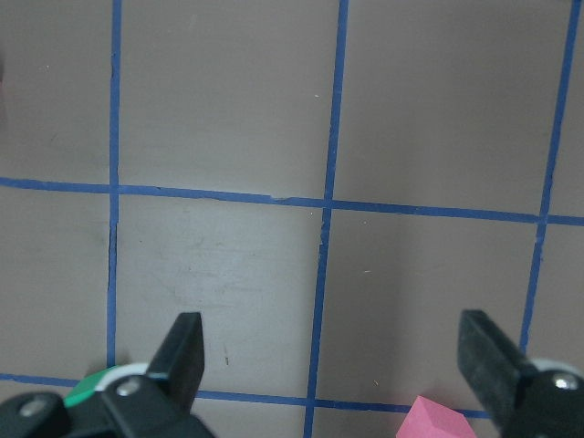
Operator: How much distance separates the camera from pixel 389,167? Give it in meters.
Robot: Approx. 0.468 m.
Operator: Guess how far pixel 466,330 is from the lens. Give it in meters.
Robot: Approx. 0.137 m.
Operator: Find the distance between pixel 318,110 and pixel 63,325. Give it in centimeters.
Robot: Approx. 38.5 cm.
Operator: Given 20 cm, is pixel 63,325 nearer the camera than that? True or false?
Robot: False.
